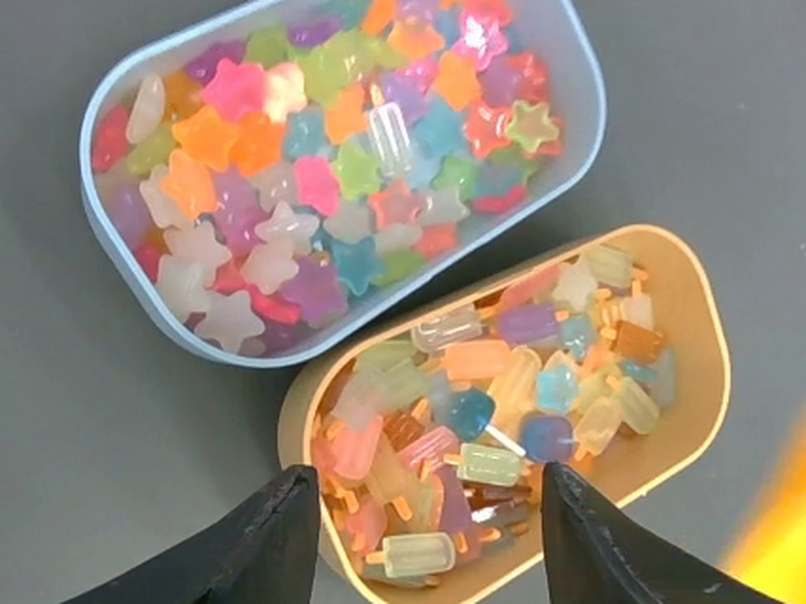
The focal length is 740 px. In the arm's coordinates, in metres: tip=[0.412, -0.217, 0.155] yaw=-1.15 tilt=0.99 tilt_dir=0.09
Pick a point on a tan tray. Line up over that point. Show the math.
Tan tray: at (697, 323)
Going straight down, the gripper lands at: (289, 457)
Error right in the image ~ 0.179 m
Error up in the image ~ 0.053 m
Image right, in the arm's axes = (cos(yaw), sin(yaw)) = (cos(-1.15), sin(-1.15)) = (0.408, -0.913)
Image up, in the arm's axes = (-sin(yaw), cos(yaw)) = (0.913, 0.408)
Move = error right * image right + error up * image up = 0.179 * (0.408, -0.913) + 0.053 * (0.913, 0.408) = (0.121, -0.142) m
Target = tip + move = (0.412, -0.217) + (0.121, -0.142) = (0.533, -0.359) m
Distance to move = sqrt(0.121**2 + (-0.142)**2) = 0.187 m
Lined up already (within 0.02 m)? 0.187 >= 0.02, so no
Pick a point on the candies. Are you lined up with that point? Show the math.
Candies: at (338, 161)
Going straight down, the gripper lands at: (289, 457)
Error right in the image ~ 0.020 m
Error up in the image ~ 0.105 m
Image right, in the arm's axes = (cos(yaw), sin(yaw)) = (cos(-1.15), sin(-1.15)) = (0.408, -0.913)
Image up, in the arm's axes = (-sin(yaw), cos(yaw)) = (0.913, 0.408)
Move = error right * image right + error up * image up = 0.020 * (0.408, -0.913) + 0.105 * (0.913, 0.408) = (0.104, 0.025) m
Target = tip + move = (0.412, -0.217) + (0.104, 0.025) = (0.516, -0.192) m
Distance to move = sqrt(0.104**2 + 0.025**2) = 0.107 m
Lined up (within 0.02 m)? 0.107 >= 0.02, so no
